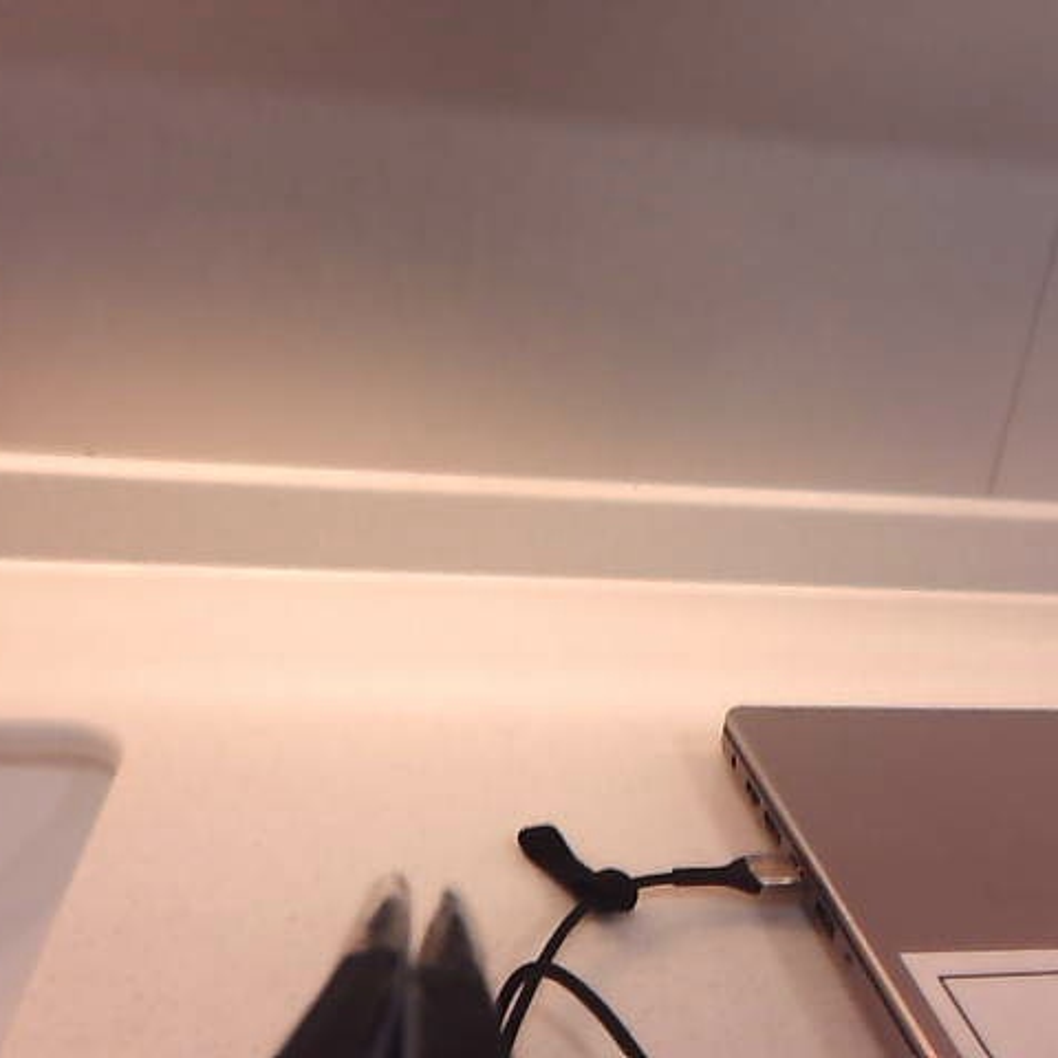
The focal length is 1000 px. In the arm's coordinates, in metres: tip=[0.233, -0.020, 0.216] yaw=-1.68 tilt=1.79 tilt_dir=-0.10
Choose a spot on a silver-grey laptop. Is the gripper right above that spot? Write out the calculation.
Silver-grey laptop: pixel (997, 858)
Where the gripper would land: below the image
Offset right in the image ≈ 0.170 m
Offset up in the image ≈ 0.198 m
Image right, in the arm's axes = (cos(yaw), sin(yaw)) = (cos(-1.68), sin(-1.68)) = (-0.109, -0.994)
Image up, in the arm's axes = (-sin(yaw), cos(yaw)) = (0.994, -0.109)
Move = offset right · image right + offset up · image up = 0.170 · (-0.109, -0.994) + 0.198 · (0.994, -0.109) = (0.178, -0.191) m
Target = tip + move = (0.233, -0.020) + (0.178, -0.191) = (0.411, -0.211) m
Length of the move = √(0.178² + (-0.191)²) = 0.261 m
Lined up (within 0.02 m)? 0.261 ≥ 0.02, so no
